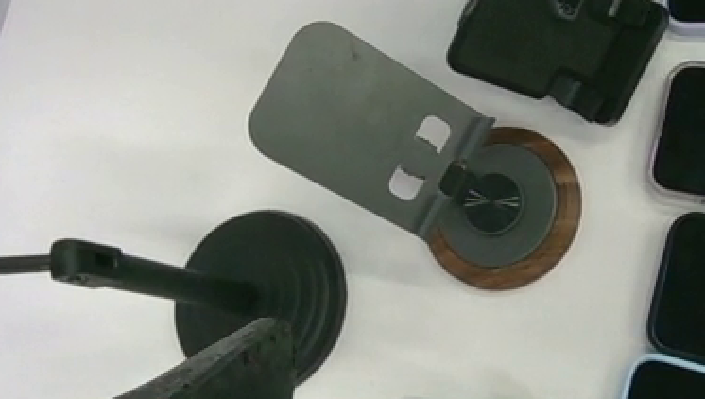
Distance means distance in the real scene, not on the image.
the point at column 412, row 311 ↔ the point at column 150, row 0 distance:
310 mm
the point at column 543, row 135 camera distance:
455 mm
closer: the point at column 150, row 0 or the point at column 679, row 61:
the point at column 679, row 61
the point at column 309, row 191 range from camera:
524 mm
which nearer the point at column 412, row 311 vs the point at column 17, row 248:
the point at column 412, row 311
depth to the point at column 21, row 167:
647 mm
real distance the point at column 543, row 135 to the point at column 309, row 191:
153 mm
